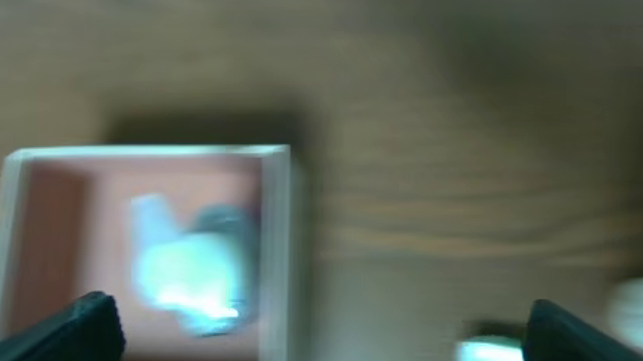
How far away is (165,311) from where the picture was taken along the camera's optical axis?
1.283 feet

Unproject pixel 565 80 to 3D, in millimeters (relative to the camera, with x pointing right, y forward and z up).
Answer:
(200, 389, 82)

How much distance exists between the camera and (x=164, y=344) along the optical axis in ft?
1.269

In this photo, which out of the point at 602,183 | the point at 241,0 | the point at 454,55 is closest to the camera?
the point at 602,183

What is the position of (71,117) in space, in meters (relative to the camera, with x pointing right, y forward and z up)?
(-0.230, 0.433, 0.058)

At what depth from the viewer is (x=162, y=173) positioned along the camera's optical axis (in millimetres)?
396

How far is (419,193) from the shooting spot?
1.268 feet

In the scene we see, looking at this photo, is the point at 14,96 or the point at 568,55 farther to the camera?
the point at 14,96

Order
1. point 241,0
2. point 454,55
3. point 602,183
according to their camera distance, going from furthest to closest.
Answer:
1. point 241,0
2. point 454,55
3. point 602,183

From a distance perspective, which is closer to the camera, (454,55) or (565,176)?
(565,176)

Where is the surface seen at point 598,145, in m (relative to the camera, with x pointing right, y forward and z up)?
(0.218, 0.377, 0.028)

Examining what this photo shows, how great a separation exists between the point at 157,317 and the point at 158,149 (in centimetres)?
15.2

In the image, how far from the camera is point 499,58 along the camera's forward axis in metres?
0.399

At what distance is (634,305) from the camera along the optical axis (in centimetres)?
31.3

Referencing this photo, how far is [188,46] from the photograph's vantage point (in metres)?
0.432

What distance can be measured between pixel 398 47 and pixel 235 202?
19.3 centimetres

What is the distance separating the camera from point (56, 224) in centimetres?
37.5

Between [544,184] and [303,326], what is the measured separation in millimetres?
220

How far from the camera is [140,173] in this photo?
1.304 feet

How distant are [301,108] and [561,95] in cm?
21.4

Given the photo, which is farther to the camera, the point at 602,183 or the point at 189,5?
the point at 189,5

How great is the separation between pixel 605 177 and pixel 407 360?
208 millimetres

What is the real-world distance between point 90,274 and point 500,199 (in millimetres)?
343
